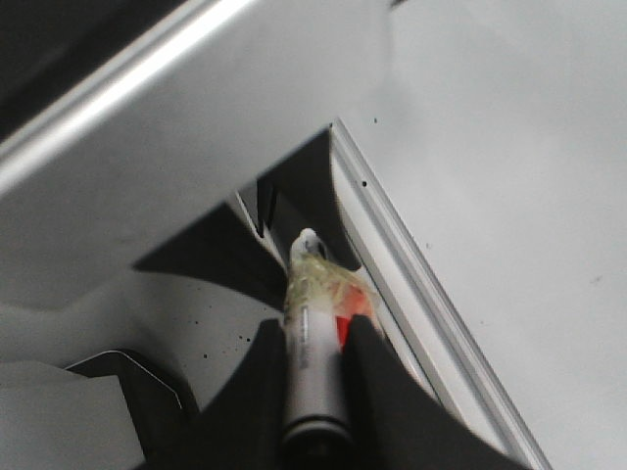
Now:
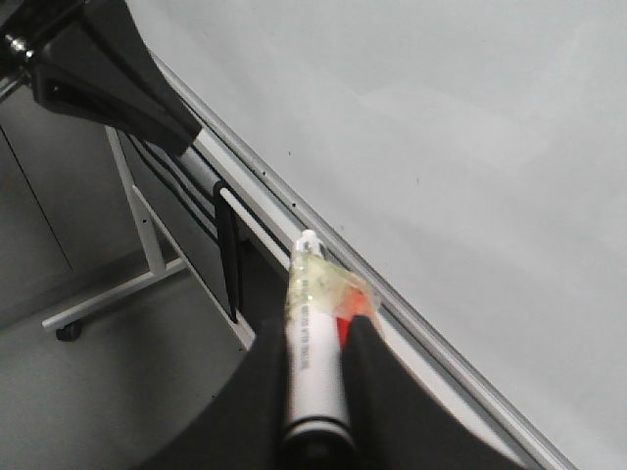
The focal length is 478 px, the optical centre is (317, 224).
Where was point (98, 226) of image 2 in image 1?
hidden
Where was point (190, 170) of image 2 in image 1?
hidden
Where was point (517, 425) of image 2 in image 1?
out of view
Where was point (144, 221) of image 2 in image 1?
hidden
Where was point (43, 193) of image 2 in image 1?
hidden
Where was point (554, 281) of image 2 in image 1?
out of view
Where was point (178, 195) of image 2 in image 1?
hidden
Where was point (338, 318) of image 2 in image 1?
moved
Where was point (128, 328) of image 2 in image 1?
hidden
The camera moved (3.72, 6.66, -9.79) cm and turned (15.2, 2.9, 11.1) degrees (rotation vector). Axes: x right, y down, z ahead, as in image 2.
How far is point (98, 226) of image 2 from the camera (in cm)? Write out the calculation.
Match in image 1: hidden, so can't triangulate
Estimated depth ≈ 116.9 cm
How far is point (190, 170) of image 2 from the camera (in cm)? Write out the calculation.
Match in image 1: hidden, so can't triangulate
Estimated depth ≈ 61.2 cm
